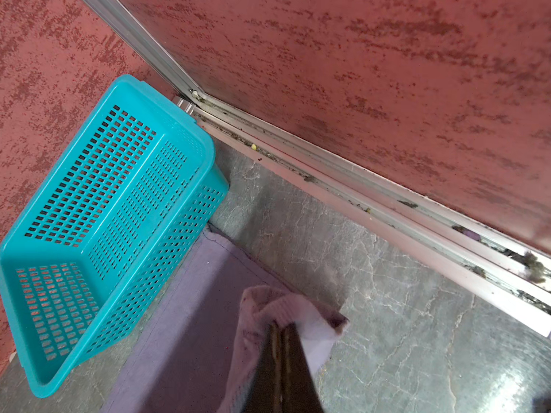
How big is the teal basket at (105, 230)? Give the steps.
Actual span: about 35.7 cm
Opposite edges: (18, 355), (186, 114)
Span in pixels = sqrt((186 - 18)^2 + (355 - 114)^2) = 294 px
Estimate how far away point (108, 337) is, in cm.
33.5
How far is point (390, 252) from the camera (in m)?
0.285
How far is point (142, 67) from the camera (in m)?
0.459
